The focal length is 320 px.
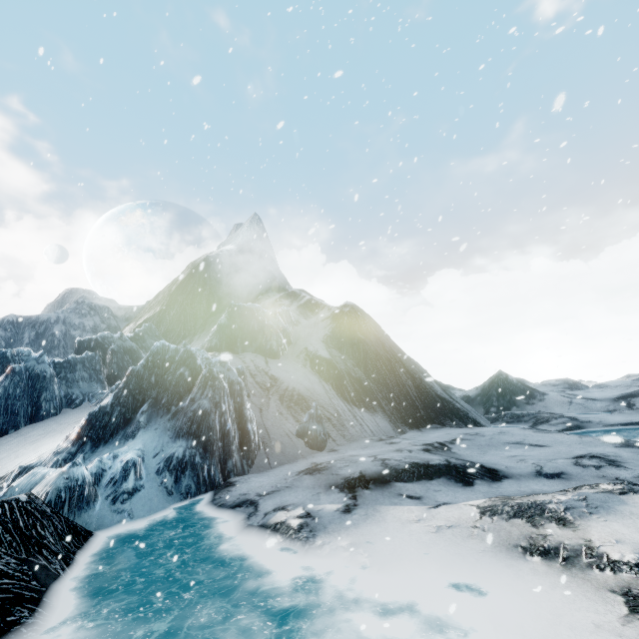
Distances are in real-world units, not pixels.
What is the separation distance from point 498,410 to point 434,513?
2664 cm

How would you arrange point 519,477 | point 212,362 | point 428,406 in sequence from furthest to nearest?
point 428,406, point 212,362, point 519,477

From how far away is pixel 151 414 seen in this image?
12859mm

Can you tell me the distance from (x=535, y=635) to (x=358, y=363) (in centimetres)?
1854

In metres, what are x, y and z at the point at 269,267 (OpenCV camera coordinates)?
(-6.56, -6.82, 41.56)

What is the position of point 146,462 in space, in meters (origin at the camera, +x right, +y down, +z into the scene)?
(-5.70, 4.71, 10.51)

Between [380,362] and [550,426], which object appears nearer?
[550,426]

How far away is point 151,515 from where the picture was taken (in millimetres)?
8578

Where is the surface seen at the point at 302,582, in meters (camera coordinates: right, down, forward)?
(-0.28, 4.23, 5.14)

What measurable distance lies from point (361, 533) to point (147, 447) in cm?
841

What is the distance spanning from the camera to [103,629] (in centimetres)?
455

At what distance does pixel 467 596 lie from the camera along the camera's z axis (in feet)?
14.2

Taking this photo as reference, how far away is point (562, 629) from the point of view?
356 cm

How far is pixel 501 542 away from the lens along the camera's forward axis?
17.7ft

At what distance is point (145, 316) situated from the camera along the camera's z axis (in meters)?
36.8

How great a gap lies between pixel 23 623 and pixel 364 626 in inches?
181

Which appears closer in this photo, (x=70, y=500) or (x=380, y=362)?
(x=70, y=500)

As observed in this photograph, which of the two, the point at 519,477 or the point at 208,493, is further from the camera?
the point at 208,493

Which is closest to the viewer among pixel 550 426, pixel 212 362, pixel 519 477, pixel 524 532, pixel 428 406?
pixel 524 532

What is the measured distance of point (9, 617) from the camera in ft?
14.2

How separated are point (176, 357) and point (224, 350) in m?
5.61

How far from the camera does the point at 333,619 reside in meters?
4.29

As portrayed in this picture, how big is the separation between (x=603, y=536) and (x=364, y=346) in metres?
18.6
